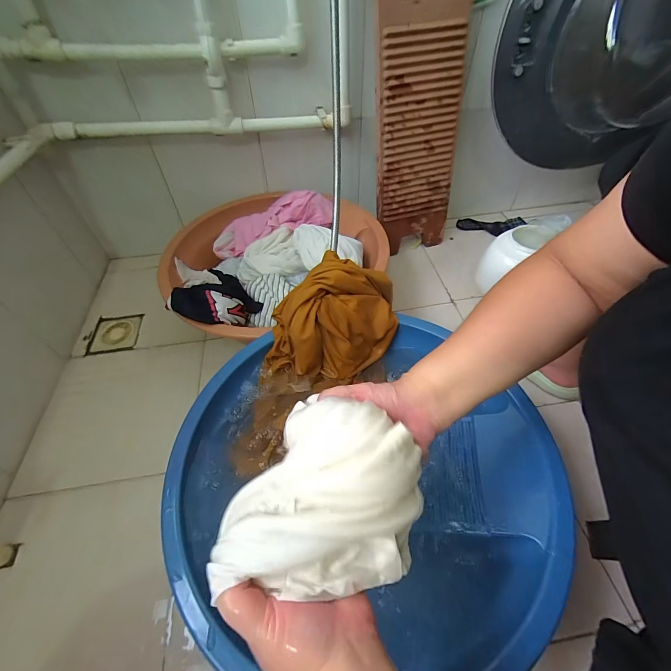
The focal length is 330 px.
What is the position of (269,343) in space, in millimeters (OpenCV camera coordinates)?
(-111, 13, 557)

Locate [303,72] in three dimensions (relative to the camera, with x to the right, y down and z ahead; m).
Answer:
(-0.070, -0.570, 0.717)

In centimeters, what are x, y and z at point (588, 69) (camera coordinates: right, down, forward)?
(44.0, -46.3, 57.5)

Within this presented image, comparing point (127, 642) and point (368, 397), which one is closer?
point (368, 397)

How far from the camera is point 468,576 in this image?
37.4 cm

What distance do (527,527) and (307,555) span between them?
1.028 ft

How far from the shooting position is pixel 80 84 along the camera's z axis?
0.697 metres

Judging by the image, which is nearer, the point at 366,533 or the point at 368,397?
the point at 366,533

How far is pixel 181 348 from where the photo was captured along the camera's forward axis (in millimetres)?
765

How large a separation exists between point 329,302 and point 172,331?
1.549 feet

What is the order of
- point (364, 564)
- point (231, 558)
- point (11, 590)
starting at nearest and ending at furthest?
point (231, 558) < point (364, 564) < point (11, 590)

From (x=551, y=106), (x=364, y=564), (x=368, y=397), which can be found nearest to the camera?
(x=364, y=564)

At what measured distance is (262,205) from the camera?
0.885 metres

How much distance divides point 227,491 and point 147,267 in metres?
0.767

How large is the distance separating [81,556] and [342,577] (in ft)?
1.678

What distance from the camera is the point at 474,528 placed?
0.405 m

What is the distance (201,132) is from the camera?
732 millimetres

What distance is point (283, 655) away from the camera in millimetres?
195

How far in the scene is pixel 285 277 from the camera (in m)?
0.730

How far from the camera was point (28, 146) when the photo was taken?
25.56 inches

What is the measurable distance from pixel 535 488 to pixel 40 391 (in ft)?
2.913

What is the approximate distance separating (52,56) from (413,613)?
101.9 centimetres
